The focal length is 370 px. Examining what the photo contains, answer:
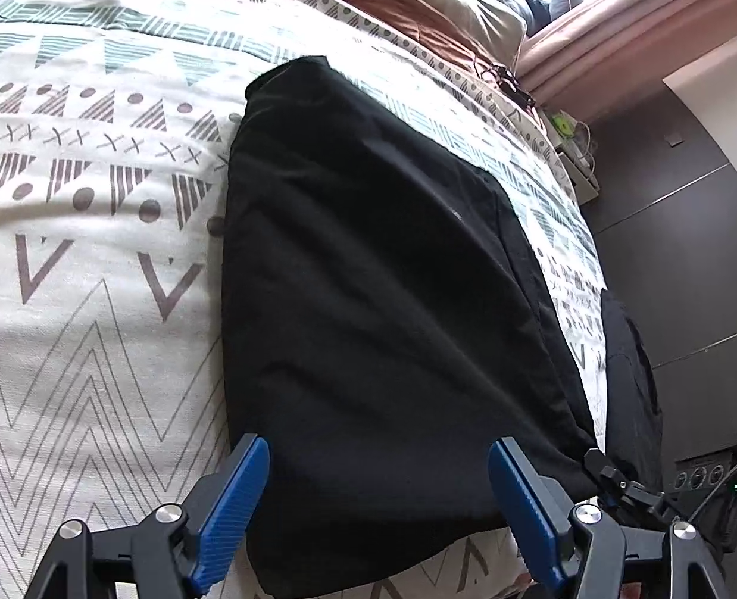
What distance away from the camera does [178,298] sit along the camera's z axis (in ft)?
0.563

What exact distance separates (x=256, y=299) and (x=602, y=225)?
5.724 feet

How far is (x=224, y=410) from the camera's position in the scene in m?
0.161

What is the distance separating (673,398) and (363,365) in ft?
4.836

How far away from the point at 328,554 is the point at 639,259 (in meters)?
1.671

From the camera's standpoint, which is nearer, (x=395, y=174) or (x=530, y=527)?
(x=530, y=527)

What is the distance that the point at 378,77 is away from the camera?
1.460ft

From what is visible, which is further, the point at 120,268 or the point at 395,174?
the point at 395,174

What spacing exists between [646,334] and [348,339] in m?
1.515

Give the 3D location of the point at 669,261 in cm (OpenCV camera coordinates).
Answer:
(124.9, -20.7, 115.3)

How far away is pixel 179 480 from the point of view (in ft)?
0.433

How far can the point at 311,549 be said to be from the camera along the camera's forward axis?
0.407 ft

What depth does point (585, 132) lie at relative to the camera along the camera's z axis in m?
1.354

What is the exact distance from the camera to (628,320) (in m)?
0.580

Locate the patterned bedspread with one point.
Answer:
[50,311]

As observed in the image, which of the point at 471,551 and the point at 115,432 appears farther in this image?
the point at 471,551

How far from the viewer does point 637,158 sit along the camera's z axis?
1336 millimetres

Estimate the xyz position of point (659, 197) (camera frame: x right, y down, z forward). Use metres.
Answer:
(1.297, -0.511, 1.228)
